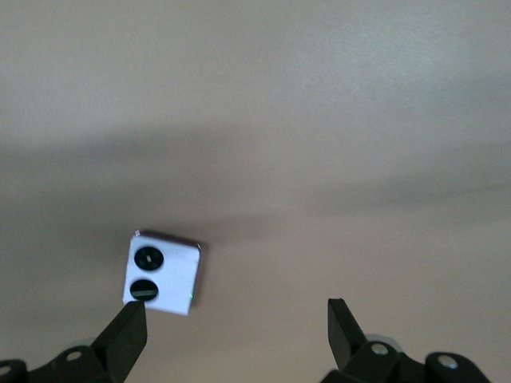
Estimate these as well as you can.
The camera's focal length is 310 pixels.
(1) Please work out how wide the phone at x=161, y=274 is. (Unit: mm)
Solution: 74 millimeters.
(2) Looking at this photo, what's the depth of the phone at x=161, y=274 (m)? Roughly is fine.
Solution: 0.33 meters.
